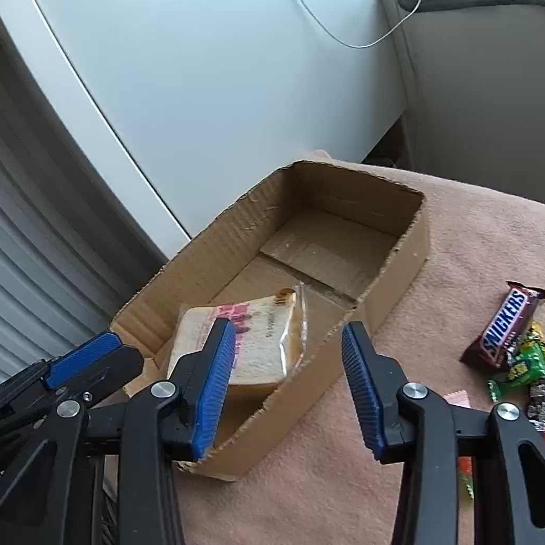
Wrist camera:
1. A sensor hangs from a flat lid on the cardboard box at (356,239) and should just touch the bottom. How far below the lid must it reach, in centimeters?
6.1
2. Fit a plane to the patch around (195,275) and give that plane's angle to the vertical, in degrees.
10
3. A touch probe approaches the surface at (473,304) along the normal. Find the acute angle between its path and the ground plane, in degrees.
90
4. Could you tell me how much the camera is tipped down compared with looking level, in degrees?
44
